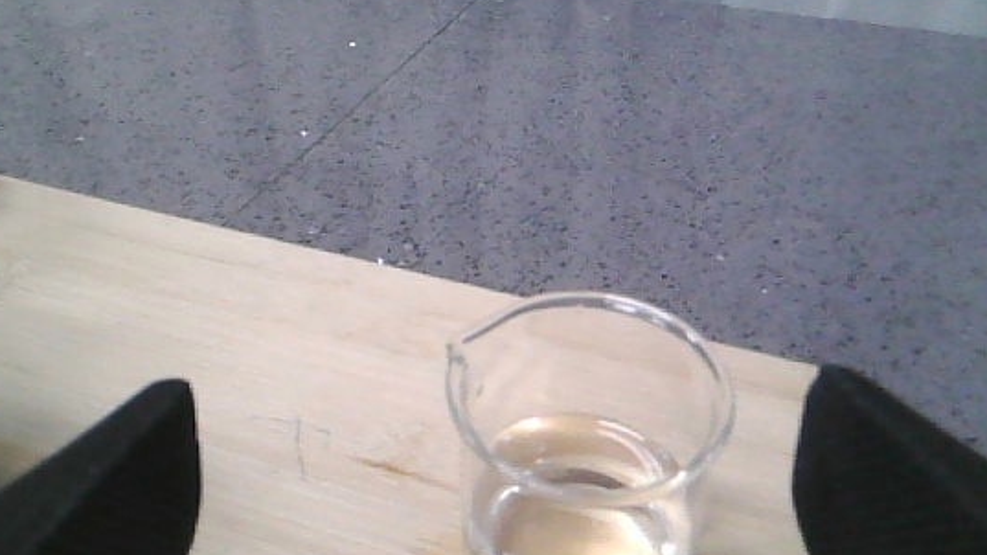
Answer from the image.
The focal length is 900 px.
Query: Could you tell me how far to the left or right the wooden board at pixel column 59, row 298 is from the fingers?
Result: 5.1 inches left
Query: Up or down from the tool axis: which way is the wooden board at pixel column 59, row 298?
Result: Down
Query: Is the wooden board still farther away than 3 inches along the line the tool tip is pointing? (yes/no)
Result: Yes
